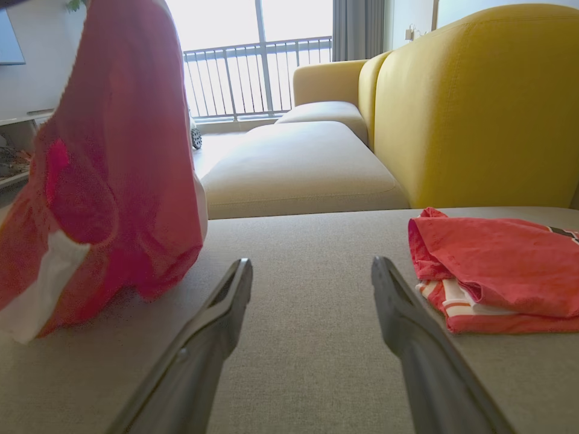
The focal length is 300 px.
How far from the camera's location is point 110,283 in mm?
263

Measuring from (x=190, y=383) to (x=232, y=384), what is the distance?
0.591 feet

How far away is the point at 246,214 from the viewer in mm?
719

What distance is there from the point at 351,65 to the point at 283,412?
2.953 m

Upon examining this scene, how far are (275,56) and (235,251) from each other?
13.281 feet

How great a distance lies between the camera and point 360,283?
0.300m

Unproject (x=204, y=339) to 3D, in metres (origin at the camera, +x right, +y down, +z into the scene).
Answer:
(-0.022, 0.031, 0.075)

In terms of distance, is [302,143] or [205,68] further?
[205,68]

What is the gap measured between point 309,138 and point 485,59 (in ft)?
2.411

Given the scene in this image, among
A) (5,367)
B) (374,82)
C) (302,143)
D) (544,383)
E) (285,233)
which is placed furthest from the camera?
(374,82)

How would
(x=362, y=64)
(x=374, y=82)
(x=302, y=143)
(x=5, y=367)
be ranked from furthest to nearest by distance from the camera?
(x=362, y=64), (x=374, y=82), (x=302, y=143), (x=5, y=367)

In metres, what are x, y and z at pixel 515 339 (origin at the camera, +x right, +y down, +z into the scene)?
(0.185, 0.099, 0.222)

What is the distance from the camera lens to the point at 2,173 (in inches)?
83.69

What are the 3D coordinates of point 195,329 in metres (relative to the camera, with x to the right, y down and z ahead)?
(-0.025, 0.030, 0.078)

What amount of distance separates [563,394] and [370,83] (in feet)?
5.926

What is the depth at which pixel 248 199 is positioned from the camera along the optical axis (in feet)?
2.372

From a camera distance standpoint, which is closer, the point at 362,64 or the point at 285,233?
the point at 285,233

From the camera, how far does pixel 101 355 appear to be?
256 millimetres

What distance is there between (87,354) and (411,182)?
27.49 inches

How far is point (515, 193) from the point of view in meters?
0.589

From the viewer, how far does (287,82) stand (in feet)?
13.034

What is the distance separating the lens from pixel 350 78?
8.933 feet

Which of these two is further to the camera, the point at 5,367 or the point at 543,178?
the point at 543,178
